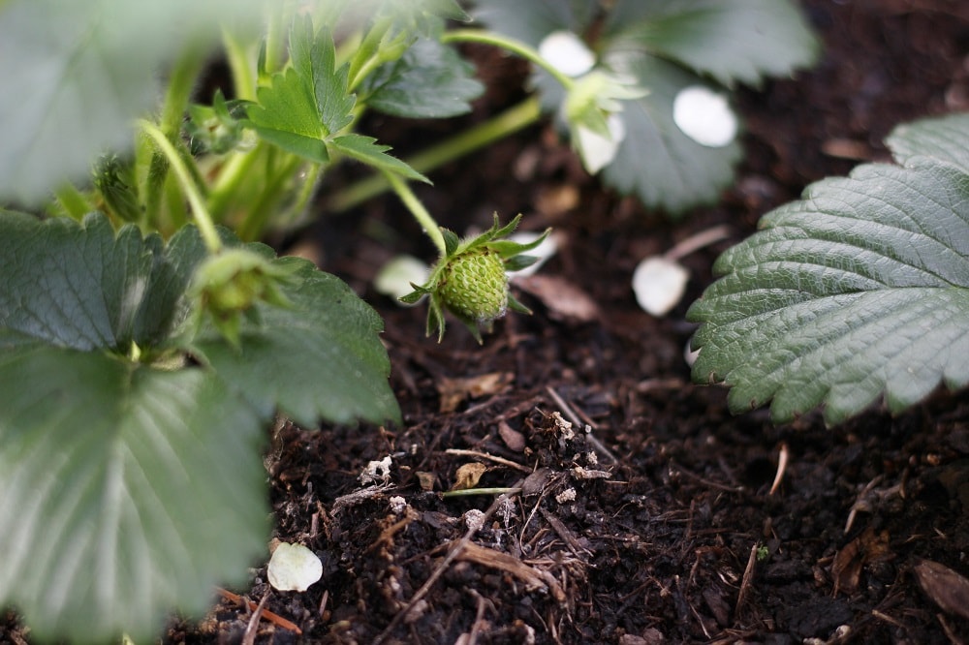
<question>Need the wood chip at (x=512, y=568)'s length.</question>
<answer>18 mm.</answer>
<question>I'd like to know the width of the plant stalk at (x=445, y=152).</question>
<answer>5 mm.</answer>
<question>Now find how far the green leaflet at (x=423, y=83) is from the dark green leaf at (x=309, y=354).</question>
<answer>71 mm.</answer>
